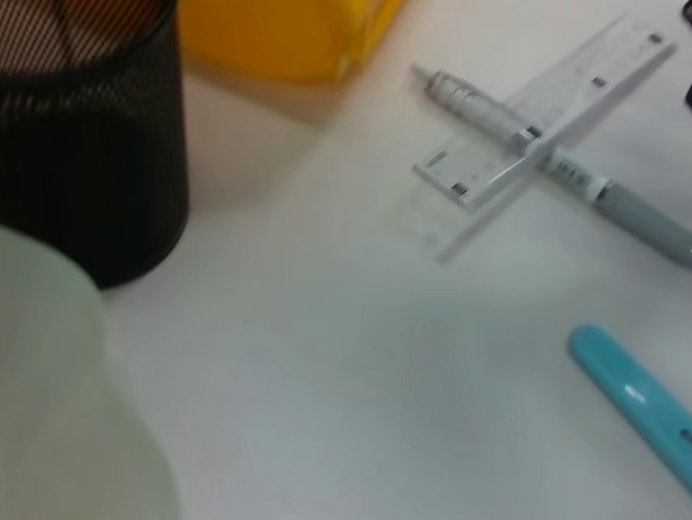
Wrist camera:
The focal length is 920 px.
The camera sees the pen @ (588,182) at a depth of 364 mm.
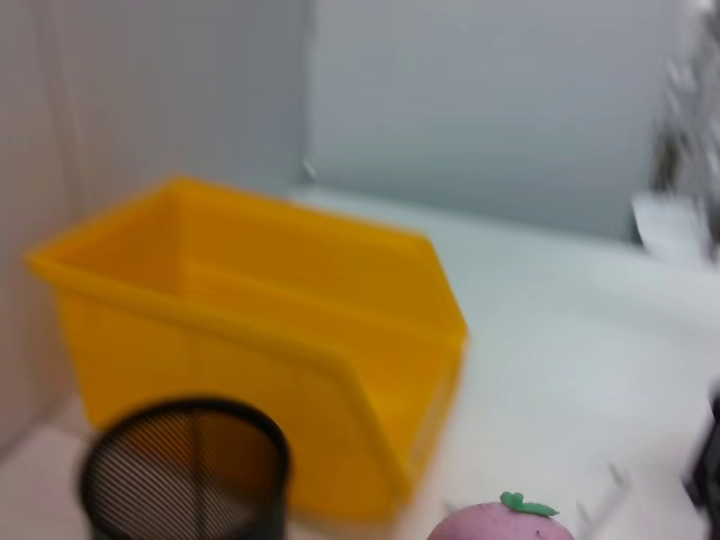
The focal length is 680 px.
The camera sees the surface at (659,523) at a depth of 406 mm.
